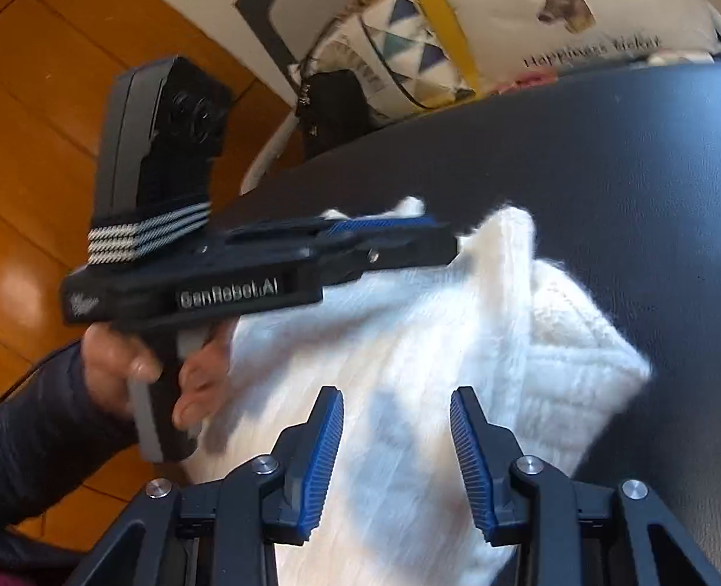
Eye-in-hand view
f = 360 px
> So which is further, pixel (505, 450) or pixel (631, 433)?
pixel (631, 433)
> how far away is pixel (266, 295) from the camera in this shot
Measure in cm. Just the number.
12.0
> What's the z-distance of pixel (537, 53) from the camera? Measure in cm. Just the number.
48.1
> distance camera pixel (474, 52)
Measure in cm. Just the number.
57.5
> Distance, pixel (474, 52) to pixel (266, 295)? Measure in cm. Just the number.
70.5
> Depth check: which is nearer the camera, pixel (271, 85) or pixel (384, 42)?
pixel (384, 42)
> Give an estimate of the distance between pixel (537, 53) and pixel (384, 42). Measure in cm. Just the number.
33.2
